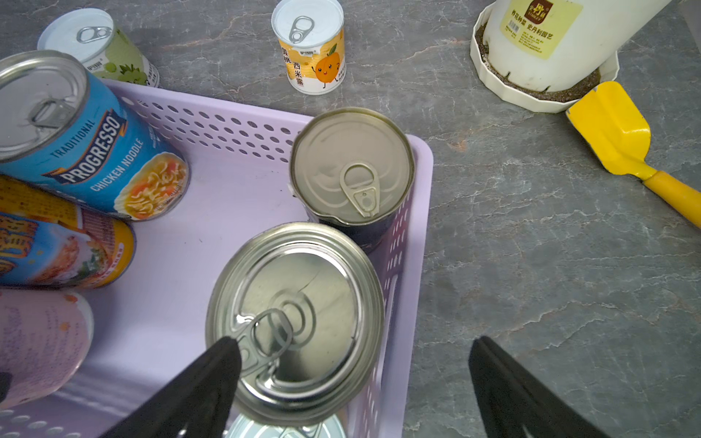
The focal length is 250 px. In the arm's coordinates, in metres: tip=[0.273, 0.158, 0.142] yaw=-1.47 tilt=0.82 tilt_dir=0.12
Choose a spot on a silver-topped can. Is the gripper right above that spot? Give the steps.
Silver-topped can: pixel (351, 163)
Going straight down, the gripper lands at: (354, 346)
Offset right in the image ≈ -0.002 m
Offset up in the image ≈ 0.091 m
Image right, in the arm's axes = (cos(yaw), sin(yaw)) = (cos(-1.47), sin(-1.47)) = (0.101, -0.995)
Image up, in the arm's axes = (-sin(yaw), cos(yaw)) = (0.995, 0.101)
Move = offset right × image right + offset up × image up = -0.002 × (0.101, -0.995) + 0.091 × (0.995, 0.101) = (0.090, 0.011) m
Target = tip + move = (0.273, 0.158) + (0.090, 0.011) = (0.363, 0.169) m
Distance to move = √(0.090² + 0.011²) = 0.091 m
Lined up (within 0.02 m)? 0.091 ≥ 0.02, so no
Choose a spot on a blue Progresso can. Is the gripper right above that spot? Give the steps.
Blue Progresso can: pixel (79, 145)
Going straight down, the gripper lands at: (354, 346)
Offset right in the image ≈ -0.187 m
Offset up in the image ≈ 0.110 m
Image right, in the arm's axes = (cos(yaw), sin(yaw)) = (cos(-1.47), sin(-1.47)) = (0.101, -0.995)
Image up, in the arm's axes = (-sin(yaw), cos(yaw)) = (0.995, 0.101)
Move = offset right × image right + offset up × image up = -0.187 × (0.101, -0.995) + 0.110 × (0.995, 0.101) = (0.091, 0.197) m
Target = tip + move = (0.273, 0.158) + (0.091, 0.197) = (0.364, 0.355) m
Distance to move = √(0.091² + 0.197²) = 0.217 m
Lined up (within 0.02 m)? 0.217 ≥ 0.02, so no
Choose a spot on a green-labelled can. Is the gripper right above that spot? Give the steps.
Green-labelled can: pixel (84, 34)
Going straight down, the gripper lands at: (354, 346)
Offset right in the image ≈ -0.281 m
Offset up in the image ≈ 0.261 m
Image right, in the arm's axes = (cos(yaw), sin(yaw)) = (cos(-1.47), sin(-1.47)) = (0.101, -0.995)
Image up, in the arm's axes = (-sin(yaw), cos(yaw)) = (0.995, 0.101)
Move = offset right × image right + offset up × image up = -0.281 × (0.101, -0.995) + 0.261 × (0.995, 0.101) = (0.231, 0.306) m
Target = tip + move = (0.273, 0.158) + (0.231, 0.306) = (0.504, 0.464) m
Distance to move = √(0.231² + 0.306²) = 0.383 m
Lined up (within 0.02 m)? 0.383 ≥ 0.02, so no
